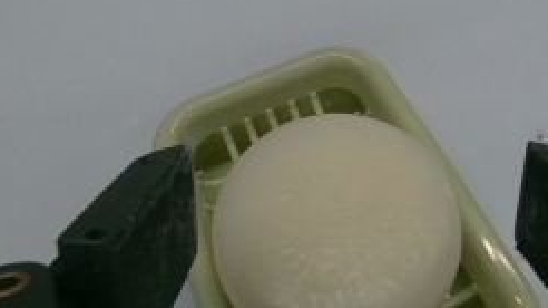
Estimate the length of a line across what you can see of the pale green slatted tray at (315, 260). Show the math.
Physical span ~ 8.5 cm
Edges: (199, 305), (474, 200)
Span in the image = sqrt((474 - 199)**2 + (305 - 200)**2) = 294 px
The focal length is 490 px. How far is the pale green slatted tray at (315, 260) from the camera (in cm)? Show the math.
Depth = focal length * physical span / span in the image = 490 * 8.5 / 294 = 14.2 cm
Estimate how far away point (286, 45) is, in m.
0.220
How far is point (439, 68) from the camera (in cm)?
20.8
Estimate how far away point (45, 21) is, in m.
0.240
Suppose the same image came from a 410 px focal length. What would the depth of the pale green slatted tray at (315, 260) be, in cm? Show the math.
Depth = focal length * physical span / span in the image = 410 * 8.5 / 294 = 11.9 cm
